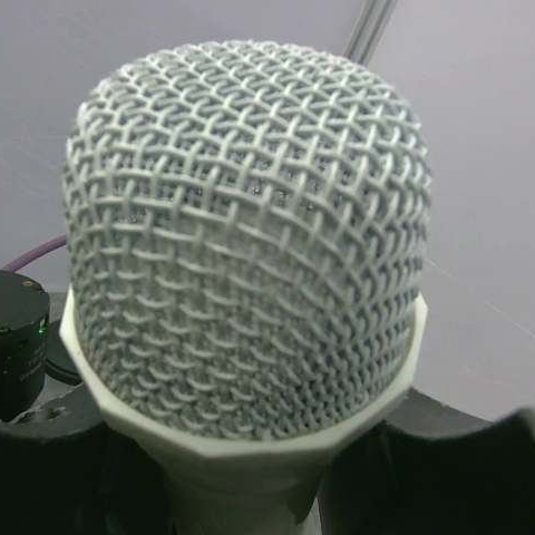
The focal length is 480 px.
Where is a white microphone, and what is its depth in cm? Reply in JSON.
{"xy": [247, 181], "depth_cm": 5.3}
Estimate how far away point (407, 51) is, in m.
0.70
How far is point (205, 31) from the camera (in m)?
0.64
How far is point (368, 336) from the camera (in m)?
0.06
